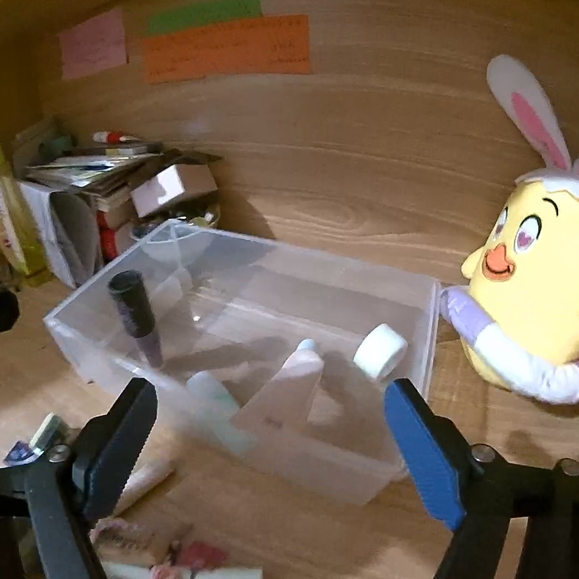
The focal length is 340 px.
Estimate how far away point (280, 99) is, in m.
0.308
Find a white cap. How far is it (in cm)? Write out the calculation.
Pixel: (380, 351)
Edges: (364, 374), (397, 333)
Size in pixels = sqrt((397 - 364)**2 + (374 - 333)**2) = 53 px
Physical size ~ 4.0 cm
Distance from the camera = focal length * physical size / size in pixels = 340 * 4.0 / 53 = 25.7 cm
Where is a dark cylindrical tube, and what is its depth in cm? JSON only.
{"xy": [137, 315], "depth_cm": 23.1}
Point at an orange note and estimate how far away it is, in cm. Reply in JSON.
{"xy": [228, 48], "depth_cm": 28.8}
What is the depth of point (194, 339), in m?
0.308
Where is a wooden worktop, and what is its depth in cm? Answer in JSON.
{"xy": [330, 536], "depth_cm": 16.9}
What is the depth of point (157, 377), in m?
0.182
